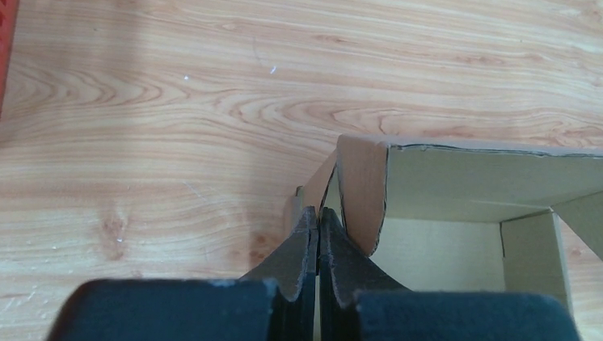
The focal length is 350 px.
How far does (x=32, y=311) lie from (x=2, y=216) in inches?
2.29

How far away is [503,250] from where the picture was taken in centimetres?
26.5

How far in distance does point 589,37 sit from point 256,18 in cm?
35.9

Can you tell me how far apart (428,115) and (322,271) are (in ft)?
0.793

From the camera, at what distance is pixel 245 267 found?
0.233 metres

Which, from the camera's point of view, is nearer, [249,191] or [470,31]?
[249,191]

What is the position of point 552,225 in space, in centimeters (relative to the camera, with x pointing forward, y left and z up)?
(22.3, -16.9, -3.7)

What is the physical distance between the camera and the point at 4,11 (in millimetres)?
220

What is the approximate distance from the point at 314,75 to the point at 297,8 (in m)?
0.062

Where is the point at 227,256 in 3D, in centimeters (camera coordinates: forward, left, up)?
(23.3, 4.8, -5.7)

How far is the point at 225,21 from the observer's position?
0.274 metres

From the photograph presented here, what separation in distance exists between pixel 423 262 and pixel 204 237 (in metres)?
0.158

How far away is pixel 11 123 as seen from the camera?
22.6 cm

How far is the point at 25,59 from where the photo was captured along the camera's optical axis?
9.35 inches

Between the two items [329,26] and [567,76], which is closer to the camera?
[329,26]

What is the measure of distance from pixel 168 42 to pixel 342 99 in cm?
13.6

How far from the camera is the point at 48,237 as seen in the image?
0.706 feet

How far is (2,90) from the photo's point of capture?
230 mm

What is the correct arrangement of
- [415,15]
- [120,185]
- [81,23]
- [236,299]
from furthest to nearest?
[415,15], [81,23], [120,185], [236,299]

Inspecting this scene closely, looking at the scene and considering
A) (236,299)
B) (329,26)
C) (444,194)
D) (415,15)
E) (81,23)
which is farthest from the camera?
(415,15)

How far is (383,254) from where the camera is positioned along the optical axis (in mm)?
251

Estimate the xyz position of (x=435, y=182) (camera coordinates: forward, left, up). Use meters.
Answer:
(0.177, -0.069, -0.006)
